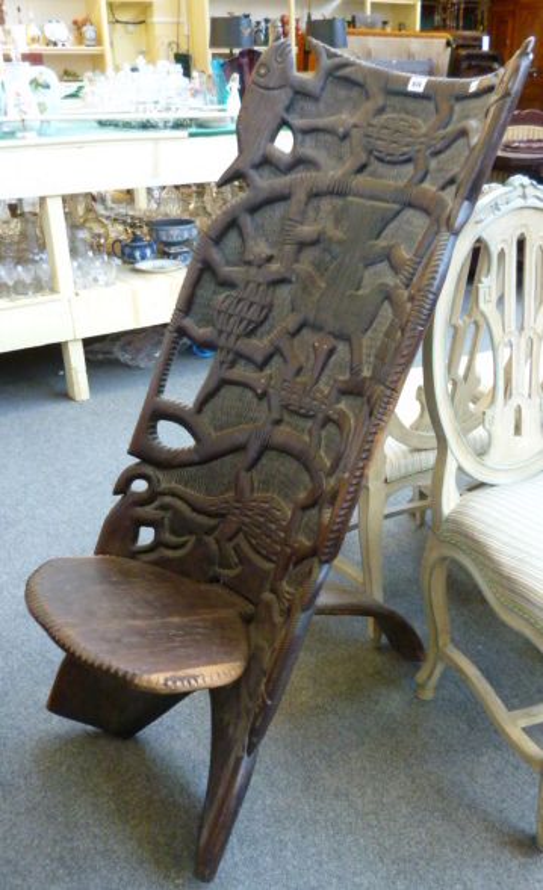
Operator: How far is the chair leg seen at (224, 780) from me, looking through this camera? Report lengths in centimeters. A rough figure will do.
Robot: About 158 cm.
